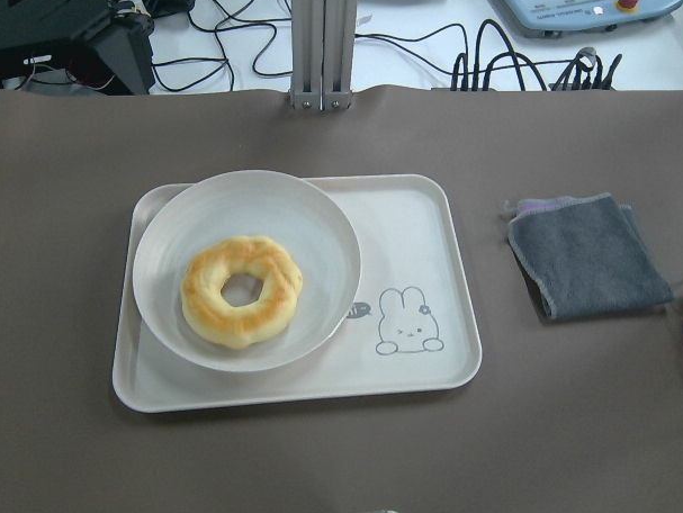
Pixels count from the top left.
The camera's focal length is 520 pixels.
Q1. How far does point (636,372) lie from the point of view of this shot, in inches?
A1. 17.9 in

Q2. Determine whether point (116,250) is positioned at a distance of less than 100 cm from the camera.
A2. Yep

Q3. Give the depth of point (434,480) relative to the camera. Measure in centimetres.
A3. 40.2 cm

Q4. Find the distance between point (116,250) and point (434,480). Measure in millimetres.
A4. 346 mm

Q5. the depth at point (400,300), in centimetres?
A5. 47.7 cm

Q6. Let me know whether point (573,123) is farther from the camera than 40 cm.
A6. Yep

